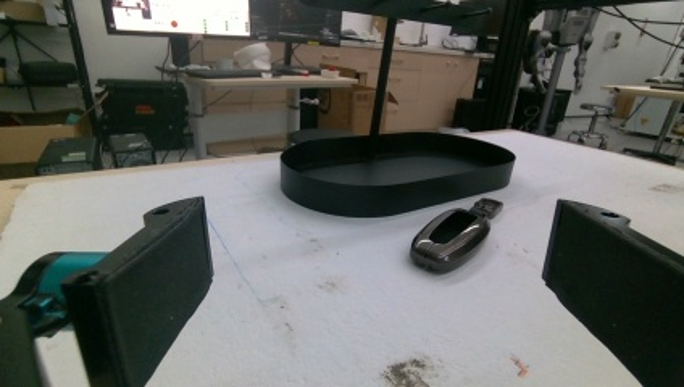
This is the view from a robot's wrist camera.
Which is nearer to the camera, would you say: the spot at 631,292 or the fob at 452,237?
The spot at 631,292
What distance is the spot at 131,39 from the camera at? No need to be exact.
264cm
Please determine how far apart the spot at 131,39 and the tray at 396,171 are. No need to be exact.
300cm
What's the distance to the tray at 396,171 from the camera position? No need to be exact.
42cm
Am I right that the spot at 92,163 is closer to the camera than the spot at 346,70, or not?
Yes
